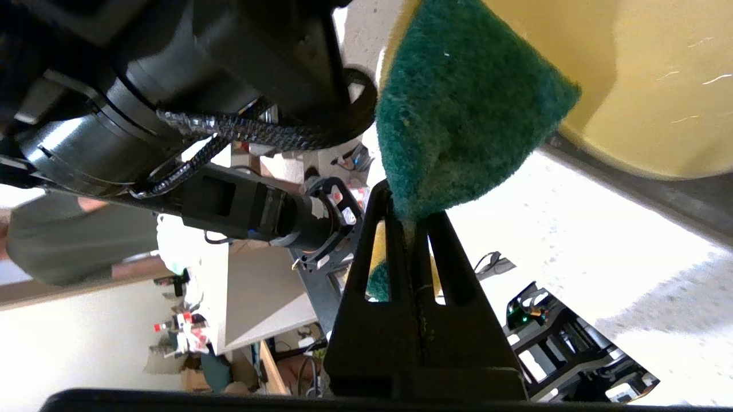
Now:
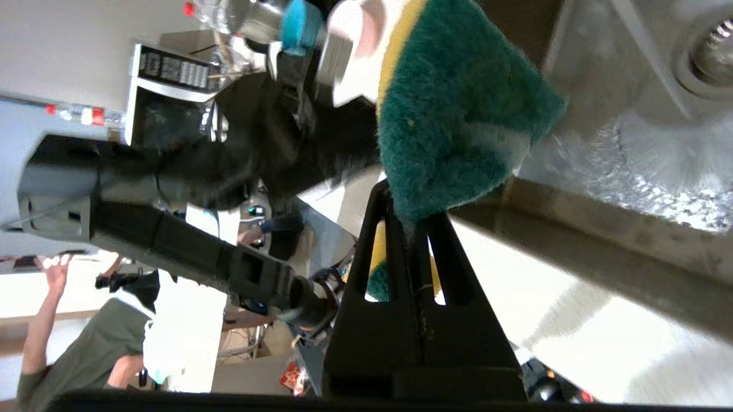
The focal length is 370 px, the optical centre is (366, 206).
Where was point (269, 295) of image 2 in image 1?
[247, 228]
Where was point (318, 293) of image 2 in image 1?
[317, 212]
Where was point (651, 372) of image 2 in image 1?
out of view
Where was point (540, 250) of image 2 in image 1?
[655, 192]
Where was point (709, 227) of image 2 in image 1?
out of view
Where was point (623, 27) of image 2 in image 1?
out of view
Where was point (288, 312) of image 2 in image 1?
[280, 238]
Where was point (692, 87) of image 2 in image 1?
out of view
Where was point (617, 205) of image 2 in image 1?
out of view
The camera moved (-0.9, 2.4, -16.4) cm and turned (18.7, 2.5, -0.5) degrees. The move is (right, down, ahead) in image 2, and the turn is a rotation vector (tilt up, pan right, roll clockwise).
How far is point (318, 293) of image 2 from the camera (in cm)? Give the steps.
Match in image 1: (317, 212)
Lens distortion: small
Without the rotation = (317, 212) rotated by (-18.7, -2.5, 0.5) degrees = (296, 338)
Disparity in y = 338 - 293 = 45 px
Pixels from centre = 338 - 206 = 132 px
Depth = (focal length * move down - pixels from centre * move ahead) / disparity = (370 * 2.4 - 132 * (-16.4)) / 45 = (888 - (-2164.8)) / 45 = 3052.8 / 45 = 67.8 cm
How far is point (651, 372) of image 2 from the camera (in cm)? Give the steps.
Match in image 1: out of view, so can't triangulate
Depth by eye ≈ 30.7 cm
